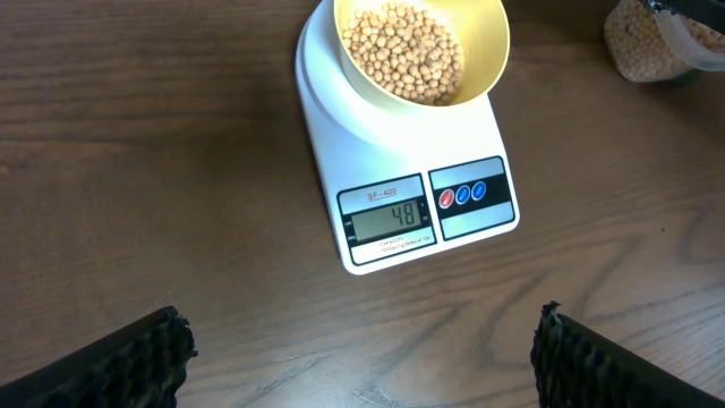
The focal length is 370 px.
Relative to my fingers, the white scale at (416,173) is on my right.
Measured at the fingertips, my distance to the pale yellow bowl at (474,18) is 0.252 meters.
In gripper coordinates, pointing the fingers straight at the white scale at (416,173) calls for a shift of 0.039 meters to the right and 0.030 meters down.
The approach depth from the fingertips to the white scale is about 0.190 meters.
